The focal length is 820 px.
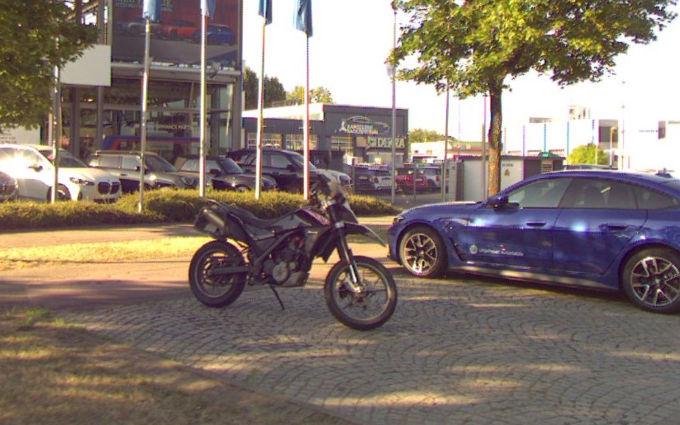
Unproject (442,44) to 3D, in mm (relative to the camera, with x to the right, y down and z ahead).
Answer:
(2449, -4027, 20996)

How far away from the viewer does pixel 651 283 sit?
975 centimetres

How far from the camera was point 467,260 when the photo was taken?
1095 centimetres

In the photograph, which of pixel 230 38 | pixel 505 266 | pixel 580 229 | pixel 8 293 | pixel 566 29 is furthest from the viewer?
pixel 230 38

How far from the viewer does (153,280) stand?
9.26m

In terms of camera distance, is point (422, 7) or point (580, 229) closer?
point (580, 229)

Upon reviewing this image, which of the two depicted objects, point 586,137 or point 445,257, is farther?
point 586,137

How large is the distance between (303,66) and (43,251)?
36.6 feet

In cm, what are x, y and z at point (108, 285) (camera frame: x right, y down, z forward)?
(-253, 78, 880)

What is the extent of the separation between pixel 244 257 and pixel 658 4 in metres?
15.7

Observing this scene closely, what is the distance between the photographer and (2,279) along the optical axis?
346 inches

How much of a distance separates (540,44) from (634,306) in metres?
13.1

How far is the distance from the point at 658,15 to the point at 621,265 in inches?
453

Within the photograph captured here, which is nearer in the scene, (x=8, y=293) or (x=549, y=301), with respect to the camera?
(x=8, y=293)

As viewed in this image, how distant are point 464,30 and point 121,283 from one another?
1293 cm

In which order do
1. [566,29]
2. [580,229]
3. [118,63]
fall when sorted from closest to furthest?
[580,229] < [566,29] < [118,63]

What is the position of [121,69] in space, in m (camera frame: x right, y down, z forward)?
(-7.95, -5.01, 28.96)

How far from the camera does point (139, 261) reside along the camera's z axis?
35.8 ft

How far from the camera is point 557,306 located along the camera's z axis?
9261 millimetres

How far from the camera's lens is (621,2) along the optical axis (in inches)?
742

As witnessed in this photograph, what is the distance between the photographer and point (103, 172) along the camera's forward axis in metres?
19.1

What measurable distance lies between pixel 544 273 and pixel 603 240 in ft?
2.58

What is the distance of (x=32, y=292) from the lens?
26.6ft
